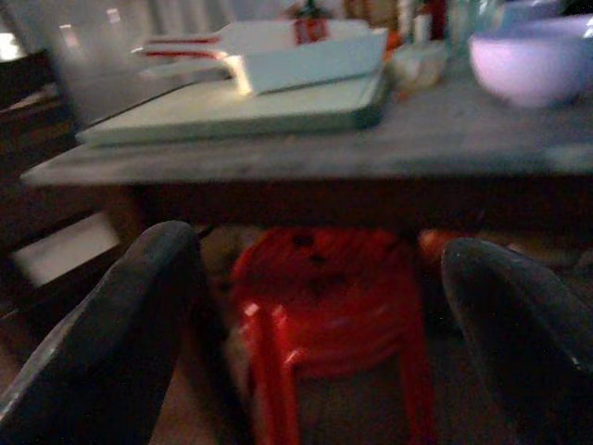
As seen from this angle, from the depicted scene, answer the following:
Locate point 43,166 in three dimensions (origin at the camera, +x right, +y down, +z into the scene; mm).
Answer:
(-305, -67, 443)

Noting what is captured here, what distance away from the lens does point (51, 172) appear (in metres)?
0.431

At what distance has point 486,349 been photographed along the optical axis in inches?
3.24

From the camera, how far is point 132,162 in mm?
412

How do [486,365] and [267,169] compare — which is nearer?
[486,365]

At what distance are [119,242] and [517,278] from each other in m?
0.527

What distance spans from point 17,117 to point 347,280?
0.933 metres

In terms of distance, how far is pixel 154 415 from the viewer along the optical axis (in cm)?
7.3

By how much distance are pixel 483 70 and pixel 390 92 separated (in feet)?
0.506

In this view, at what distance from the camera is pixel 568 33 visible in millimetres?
385

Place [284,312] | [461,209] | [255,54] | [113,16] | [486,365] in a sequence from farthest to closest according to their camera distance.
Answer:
[113,16]
[284,312]
[255,54]
[461,209]
[486,365]

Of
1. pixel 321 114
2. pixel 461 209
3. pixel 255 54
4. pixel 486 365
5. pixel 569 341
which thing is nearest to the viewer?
pixel 569 341

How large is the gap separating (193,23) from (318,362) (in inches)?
33.39

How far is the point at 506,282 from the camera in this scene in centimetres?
7.7

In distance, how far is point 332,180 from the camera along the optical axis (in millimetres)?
331

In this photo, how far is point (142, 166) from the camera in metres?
0.397

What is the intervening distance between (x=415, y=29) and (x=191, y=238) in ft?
2.366

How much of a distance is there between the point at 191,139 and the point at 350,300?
12.76 inches

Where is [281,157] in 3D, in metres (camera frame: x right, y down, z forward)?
(-0.018, -0.061, 0.355)

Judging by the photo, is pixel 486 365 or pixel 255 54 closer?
pixel 486 365

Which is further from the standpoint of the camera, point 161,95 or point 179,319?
point 161,95

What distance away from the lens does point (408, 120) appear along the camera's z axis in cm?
39.0

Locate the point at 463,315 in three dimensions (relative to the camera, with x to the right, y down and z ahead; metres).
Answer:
(0.041, 0.023, 0.093)
